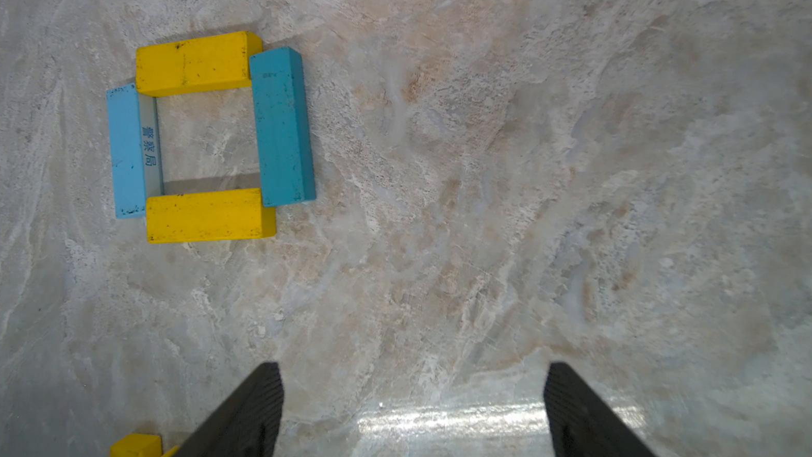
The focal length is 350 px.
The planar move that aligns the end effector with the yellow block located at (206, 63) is 0.14 metres left and 0.05 metres up.
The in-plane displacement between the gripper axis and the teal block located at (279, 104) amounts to 0.09 metres left and 0.03 metres up.
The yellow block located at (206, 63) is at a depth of 0.23 metres.
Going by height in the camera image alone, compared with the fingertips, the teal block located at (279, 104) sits higher.
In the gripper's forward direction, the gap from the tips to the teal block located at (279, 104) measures 0.15 metres.
